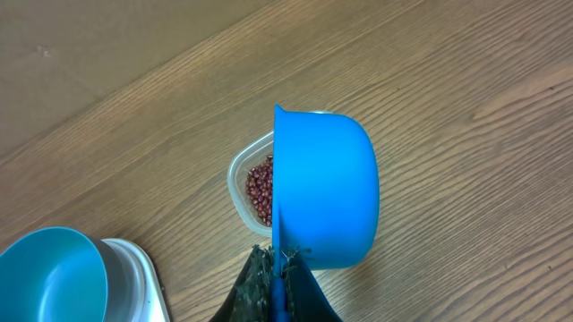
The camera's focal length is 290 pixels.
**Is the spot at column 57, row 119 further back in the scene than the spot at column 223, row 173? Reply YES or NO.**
YES.

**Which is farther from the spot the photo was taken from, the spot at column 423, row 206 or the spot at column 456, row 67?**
The spot at column 456, row 67.

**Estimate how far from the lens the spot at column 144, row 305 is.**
About 14.1 inches.

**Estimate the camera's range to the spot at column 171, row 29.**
About 19.4 inches.

